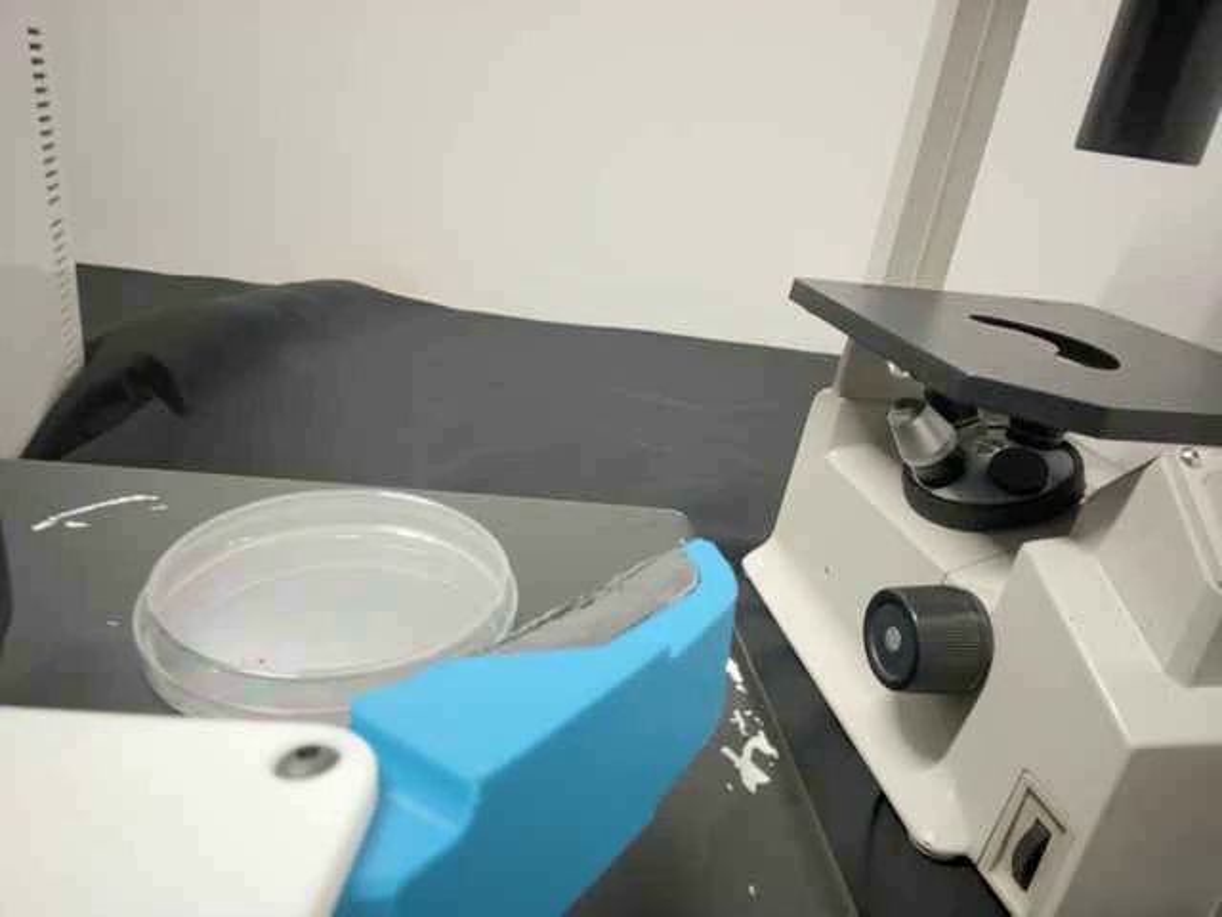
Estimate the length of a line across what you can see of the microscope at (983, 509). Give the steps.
Actual size ≈ 26.6 cm
Edges: (983, 297), (983, 875)
Size in pixels = 875 − 297 = 578 px
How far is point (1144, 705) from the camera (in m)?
0.26
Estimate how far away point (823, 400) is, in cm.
46.0
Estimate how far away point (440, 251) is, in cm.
97.9
